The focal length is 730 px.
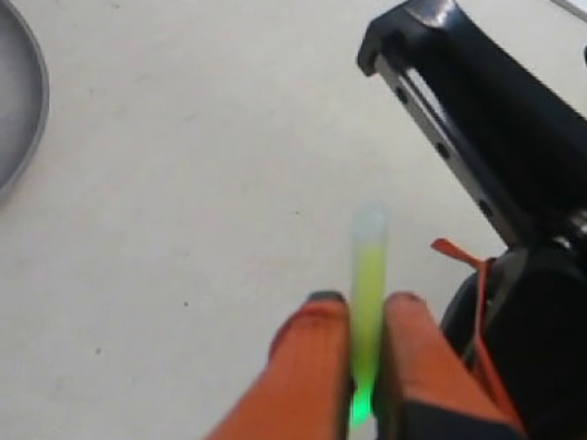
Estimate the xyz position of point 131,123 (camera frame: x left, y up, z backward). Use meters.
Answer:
(0.101, 0.061, -0.467)

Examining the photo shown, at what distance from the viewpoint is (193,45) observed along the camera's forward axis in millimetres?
517

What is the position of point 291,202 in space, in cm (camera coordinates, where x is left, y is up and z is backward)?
(0.1, 1.1, -47.0)

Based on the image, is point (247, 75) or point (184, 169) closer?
point (184, 169)

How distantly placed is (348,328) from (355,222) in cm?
37.2

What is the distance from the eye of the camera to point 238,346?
1.342 ft

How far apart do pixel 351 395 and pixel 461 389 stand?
2.2 cm

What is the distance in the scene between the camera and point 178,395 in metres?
0.39

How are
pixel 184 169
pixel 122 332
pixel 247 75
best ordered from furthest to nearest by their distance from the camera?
1. pixel 247 75
2. pixel 184 169
3. pixel 122 332

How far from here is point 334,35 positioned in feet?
1.86

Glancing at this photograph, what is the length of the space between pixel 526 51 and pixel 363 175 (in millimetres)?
237

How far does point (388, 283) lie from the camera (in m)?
0.46

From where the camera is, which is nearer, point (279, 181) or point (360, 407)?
point (360, 407)

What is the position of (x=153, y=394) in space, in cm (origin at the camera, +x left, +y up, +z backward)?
(6.8, -8.5, -38.3)

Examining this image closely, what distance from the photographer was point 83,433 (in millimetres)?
365

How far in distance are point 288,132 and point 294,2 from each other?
136mm

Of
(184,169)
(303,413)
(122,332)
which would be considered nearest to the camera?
(303,413)

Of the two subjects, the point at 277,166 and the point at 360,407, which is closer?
the point at 360,407

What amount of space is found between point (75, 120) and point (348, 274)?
0.620ft

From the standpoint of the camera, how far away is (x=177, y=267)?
1.389ft

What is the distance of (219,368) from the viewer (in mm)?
399

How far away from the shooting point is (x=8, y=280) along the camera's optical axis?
393 mm
